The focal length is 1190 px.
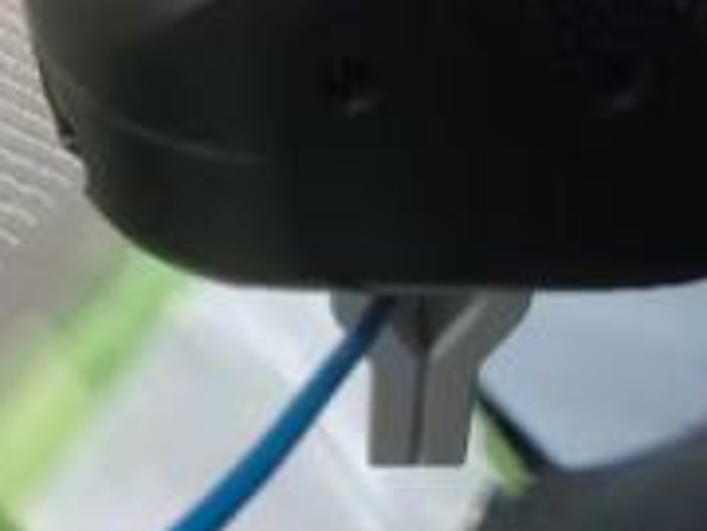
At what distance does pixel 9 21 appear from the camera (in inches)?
21.58

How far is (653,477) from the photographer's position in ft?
2.502

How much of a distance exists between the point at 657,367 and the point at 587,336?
3.82 inches

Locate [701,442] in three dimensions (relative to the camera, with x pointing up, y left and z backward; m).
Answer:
(-0.115, -0.225, -0.773)

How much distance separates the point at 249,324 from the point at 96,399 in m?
0.159

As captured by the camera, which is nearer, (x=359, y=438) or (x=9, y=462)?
(x=9, y=462)

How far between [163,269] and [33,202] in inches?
3.19

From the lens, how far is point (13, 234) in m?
0.467

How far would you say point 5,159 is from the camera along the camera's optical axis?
1.610 feet

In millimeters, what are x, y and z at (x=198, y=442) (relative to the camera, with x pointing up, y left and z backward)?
(-77, 68, -515)

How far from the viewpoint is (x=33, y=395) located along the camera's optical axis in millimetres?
428

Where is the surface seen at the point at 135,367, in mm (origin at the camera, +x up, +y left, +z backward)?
(-43, 92, -498)

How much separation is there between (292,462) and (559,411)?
1.215 feet

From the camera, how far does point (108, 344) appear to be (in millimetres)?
484

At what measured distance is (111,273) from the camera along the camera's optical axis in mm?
515

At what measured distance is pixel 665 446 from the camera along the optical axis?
811 millimetres

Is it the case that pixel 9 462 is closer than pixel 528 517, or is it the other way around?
pixel 9 462

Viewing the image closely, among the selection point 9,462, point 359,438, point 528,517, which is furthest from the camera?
point 528,517

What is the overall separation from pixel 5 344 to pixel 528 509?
0.481m

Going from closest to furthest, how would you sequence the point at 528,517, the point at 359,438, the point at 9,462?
the point at 9,462 → the point at 359,438 → the point at 528,517

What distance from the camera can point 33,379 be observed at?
1.418 feet

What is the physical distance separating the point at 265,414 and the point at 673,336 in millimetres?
619
